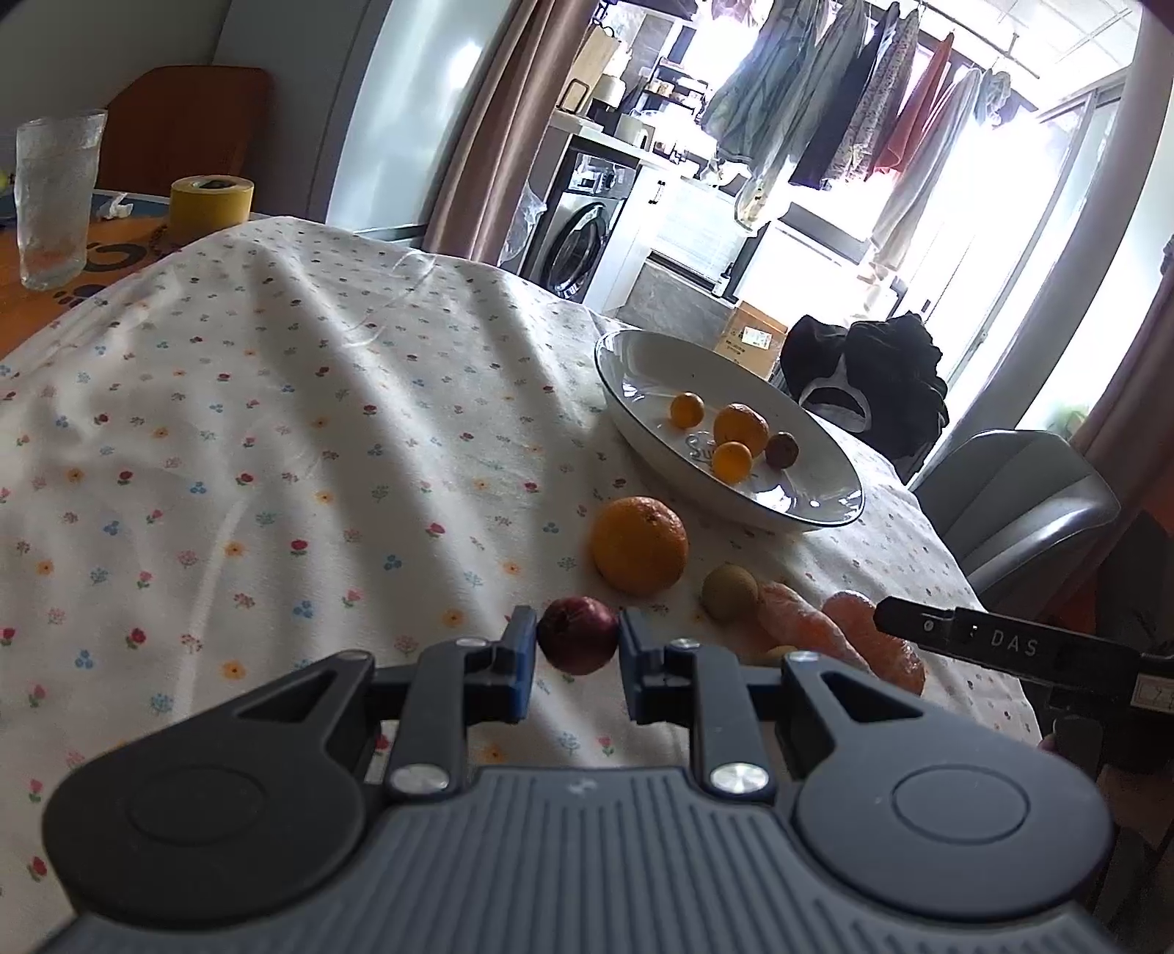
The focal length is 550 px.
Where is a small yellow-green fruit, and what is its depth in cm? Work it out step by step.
Location: (728, 593)
Opposite edges: (723, 624), (736, 565)
Span in pixels = √((736 - 723)² + (624 - 565)²) = 60 px
Real span ≈ 2.7 cm
Depth = focal length × real span / span in pixels = 550 × 2.7 / 60 = 24.8 cm
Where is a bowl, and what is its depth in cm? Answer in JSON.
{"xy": [639, 353], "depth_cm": 37.8}
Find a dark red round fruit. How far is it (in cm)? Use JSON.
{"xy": [578, 635], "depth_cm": 12.8}
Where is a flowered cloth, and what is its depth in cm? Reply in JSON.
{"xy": [257, 441], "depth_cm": 21.1}
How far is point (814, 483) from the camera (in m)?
0.353
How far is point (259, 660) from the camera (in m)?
0.143
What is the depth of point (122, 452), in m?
0.170
